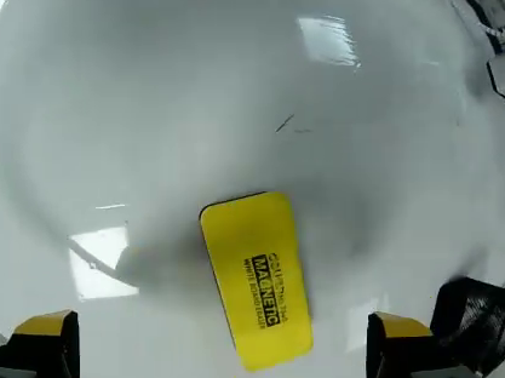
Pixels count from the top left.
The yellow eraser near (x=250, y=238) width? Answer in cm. Around 4.7 centimeters
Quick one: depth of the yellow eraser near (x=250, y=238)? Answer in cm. Around 13.6 centimeters
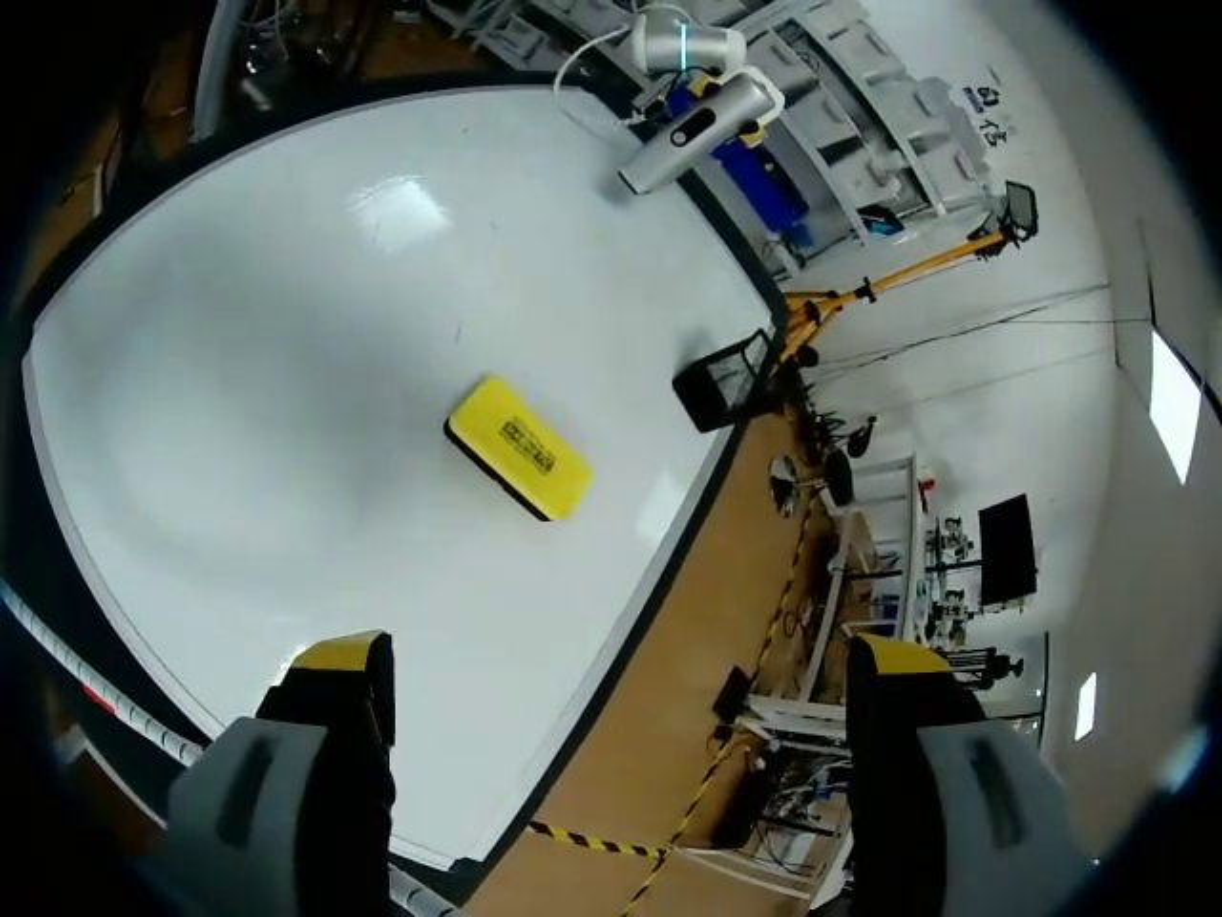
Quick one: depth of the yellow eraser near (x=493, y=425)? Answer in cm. Around 26.3 centimeters
